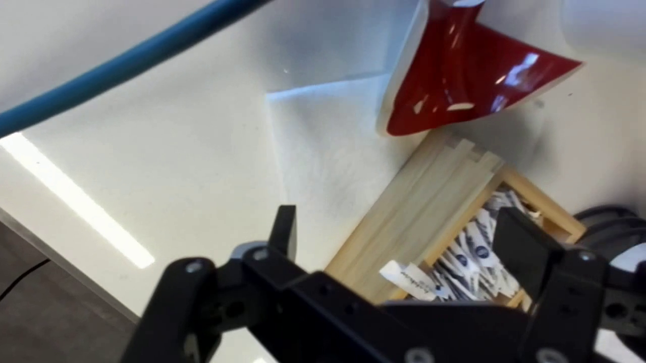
* **further back: the spot at pixel x=429, y=166 or the spot at pixel x=127, y=115:** the spot at pixel x=429, y=166
* **3D dist the spot at pixel x=237, y=135 to the spot at pixel x=344, y=324:** 13.8 centimeters
* **farther item, the spot at pixel x=237, y=135 vs the spot at pixel x=381, y=155:** the spot at pixel x=381, y=155
* **the spot at pixel x=344, y=324 depth estimate:** 8.0 centimeters
* **the spot at pixel x=399, y=209 distance from lens:** 23.4 centimeters
* **spatial distance the spot at pixel x=570, y=28 to the spot at pixel x=127, y=115:** 25.6 centimeters
